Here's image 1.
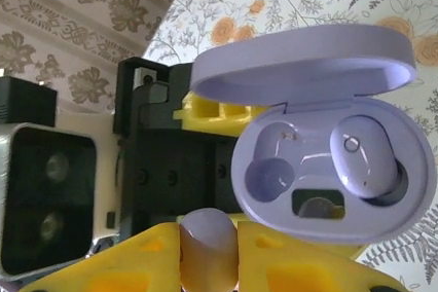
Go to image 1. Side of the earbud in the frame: right.
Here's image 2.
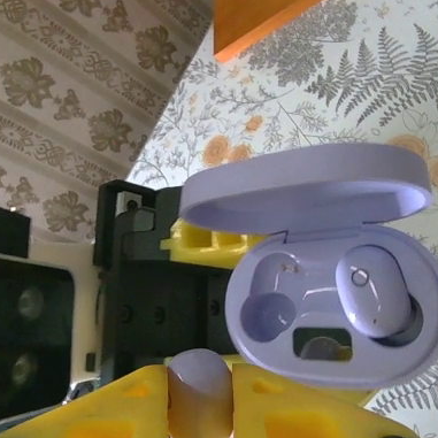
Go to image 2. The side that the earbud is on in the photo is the right.
